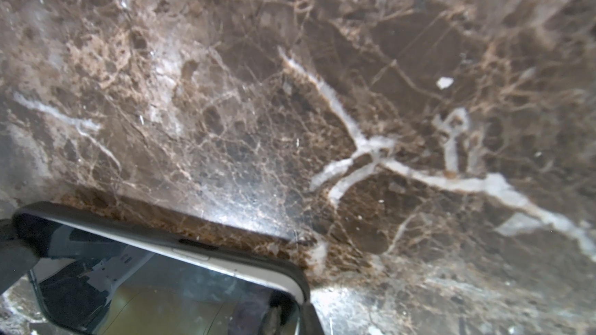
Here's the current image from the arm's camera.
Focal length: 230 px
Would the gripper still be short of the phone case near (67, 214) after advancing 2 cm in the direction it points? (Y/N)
Y.
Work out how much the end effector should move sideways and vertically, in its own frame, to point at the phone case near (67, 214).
0.108 m left, 0.025 m up.
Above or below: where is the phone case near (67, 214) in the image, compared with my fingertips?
Above.
